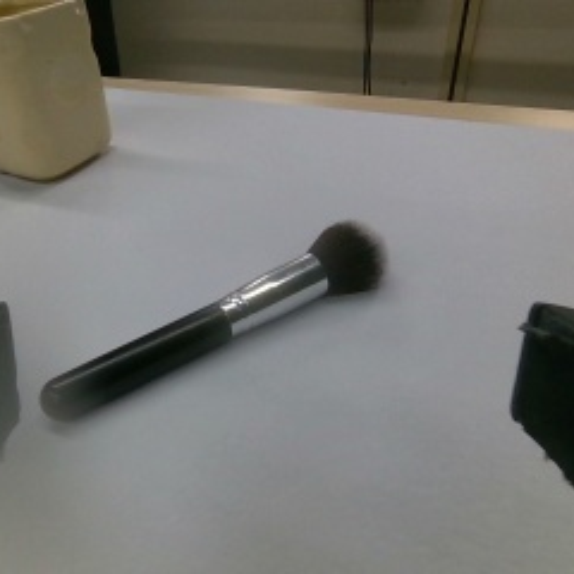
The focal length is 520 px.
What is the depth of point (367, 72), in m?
1.421
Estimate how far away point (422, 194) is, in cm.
30.8
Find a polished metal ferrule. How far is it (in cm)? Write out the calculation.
Position in the image: (290, 285)
Endpoints: (264, 275), (284, 315)
Apparent span = sqrt((284 - 264)**2 + (315 - 275)**2) = 45 px
True span ~ 2.0 cm
Depth = focal length * true span / apparent span = 520 * 2.0 / 45 = 23.1 cm
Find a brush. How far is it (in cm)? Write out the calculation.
Position in the image: (338, 269)
Endpoints: (41, 392), (379, 245)
Apparent span = sqrt((379 - 41)**2 + (392 - 245)**2) = 369 px
True span ~ 15.5 cm
Depth = focal length * true span / apparent span = 520 * 15.5 / 369 = 21.8 cm
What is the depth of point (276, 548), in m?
0.153
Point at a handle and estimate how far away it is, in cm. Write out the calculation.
Position in the image: (130, 364)
Endpoints: (43, 409), (225, 318)
Apparent span = sqrt((225 - 43)**2 + (409 - 318)**2) = 203 px
True span ~ 7.9 cm
Depth = focal length * true span / apparent span = 520 * 7.9 / 203 = 20.2 cm
